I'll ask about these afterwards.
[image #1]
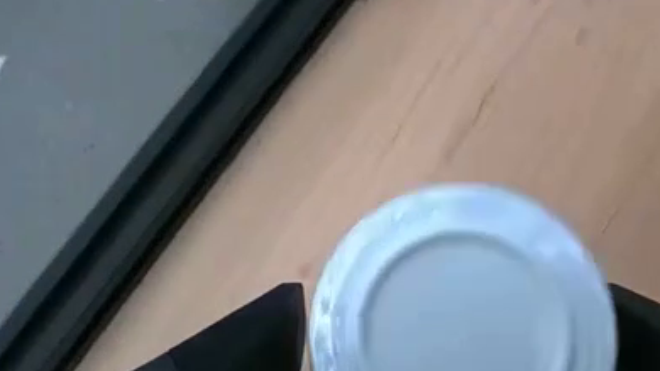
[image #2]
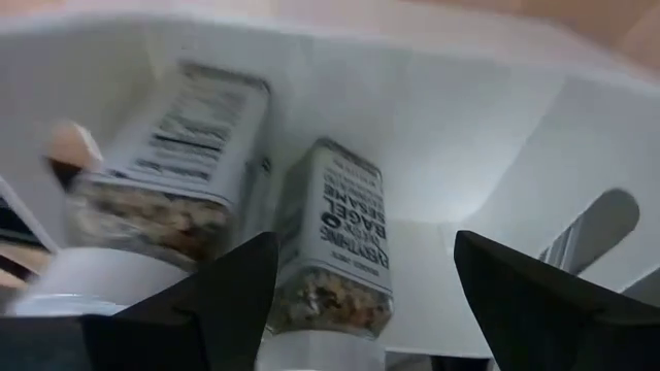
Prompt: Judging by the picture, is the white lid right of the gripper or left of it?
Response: Left

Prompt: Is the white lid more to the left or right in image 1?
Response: Right

